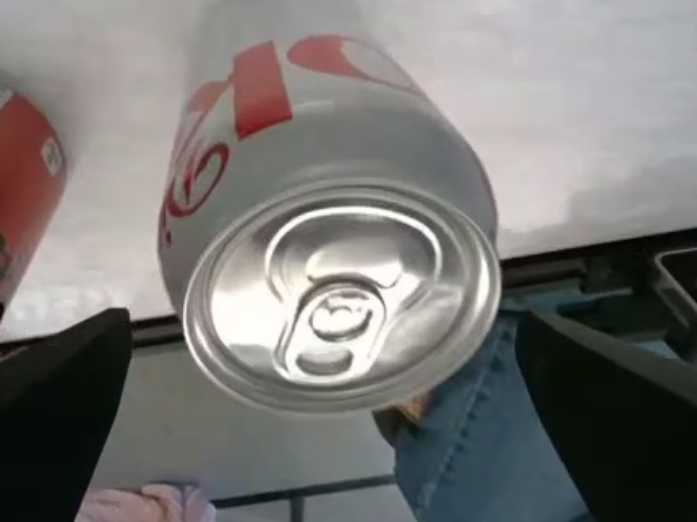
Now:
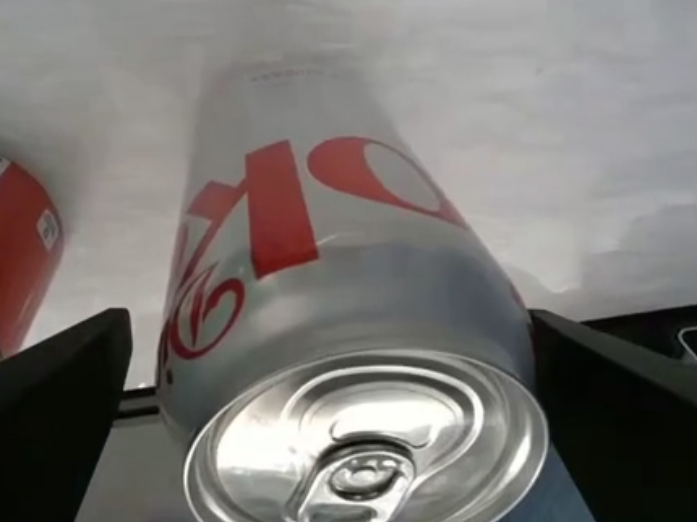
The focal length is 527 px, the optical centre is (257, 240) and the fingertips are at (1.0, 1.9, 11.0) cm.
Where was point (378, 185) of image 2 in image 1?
[352, 68]
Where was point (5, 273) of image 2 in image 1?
[12, 189]
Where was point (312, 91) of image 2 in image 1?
[295, 4]
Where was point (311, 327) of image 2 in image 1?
[287, 170]
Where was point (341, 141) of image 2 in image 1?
[319, 37]
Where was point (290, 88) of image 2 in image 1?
[276, 4]
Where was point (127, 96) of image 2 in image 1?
[124, 29]
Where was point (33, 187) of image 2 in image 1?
[36, 116]
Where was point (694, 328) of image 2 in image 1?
[672, 252]
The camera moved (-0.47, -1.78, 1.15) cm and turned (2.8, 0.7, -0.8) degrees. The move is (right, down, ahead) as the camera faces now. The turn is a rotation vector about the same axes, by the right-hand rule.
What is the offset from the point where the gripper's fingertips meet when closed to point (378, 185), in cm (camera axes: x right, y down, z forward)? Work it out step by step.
In image 1: (352, 68)
Lens distortion: small
Without the rotation = (352, 68) rotated by (-2.8, -0.7, 0.8) degrees = (346, 98)
Parallax in y = 98 - 185 = -87 px
Pixels from centre = 98 - 240 = -142 px
Depth = (focal length * move down - pixels from centre * move ahead) / parallax = (527 * (-1.78) - (-142) * 1.15) / (-87) = (-938.06 - (-163.3)) / (-87) = -774.76 / (-87) = 8.9 cm
Right of the camera = (x - centre x) * depth / focal length = (378 - 257) * 8.9 / 527 = 2.0 cm
Down from the camera = (y - centre y) * depth / focal length = (185 - 240) * 8.9 / 527 = -0.9 cm
From the fingertips = (right, down, depth) - fingertips = (2.0, -0.9, 8.9) - (1.0, 1.9, 11.0) = (1.0, -2.8, -2.1) cm
Between the fingers? no
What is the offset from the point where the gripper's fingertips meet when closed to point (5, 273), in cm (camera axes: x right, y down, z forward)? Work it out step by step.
In image 1: (12, 189)
Lens distortion: small
Without the rotation = (12, 189) rotated by (-2.8, -0.7, 0.8) degrees = (6, 211)
Parallax in y = 211 - 273 = -62 px
Pixels from centre = 211 - 240 = -29 px
Depth = (focal length * move down - pixels from centre * move ahead) / parallax = (527 * (-1.78) - (-29) * 1.15) / (-62) = (-938.06 - (-33.35)) / (-62) = -904.71 / (-62) = 14.6 cm
Right of the camera = (x - centre x) * depth / focal length = (5 - 257) * 14.6 / 527 = -7.0 cm
Down from the camera = (y - centre y) * depth / focal length = (273 - 240) * 14.6 / 527 = 0.9 cm
From the fingertips = (right, down, depth) - fingertips = (-7.0, 0.9, 14.6) - (1.0, 1.9, 11.0) = (-8.0, -1.0, 3.6) cm
Between the fingers? no
